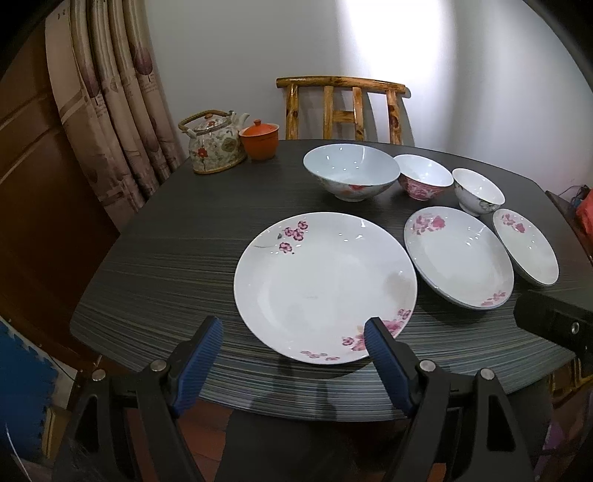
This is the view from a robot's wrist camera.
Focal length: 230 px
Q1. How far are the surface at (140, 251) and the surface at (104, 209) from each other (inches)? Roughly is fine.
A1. 26 in

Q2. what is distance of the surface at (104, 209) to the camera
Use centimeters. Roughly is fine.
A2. 67 cm

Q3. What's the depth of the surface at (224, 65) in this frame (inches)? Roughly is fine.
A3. 21 in

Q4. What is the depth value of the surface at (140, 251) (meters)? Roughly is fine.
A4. 0.30 m

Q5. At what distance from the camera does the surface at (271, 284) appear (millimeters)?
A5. 236 mm

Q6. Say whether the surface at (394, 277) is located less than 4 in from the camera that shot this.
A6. no

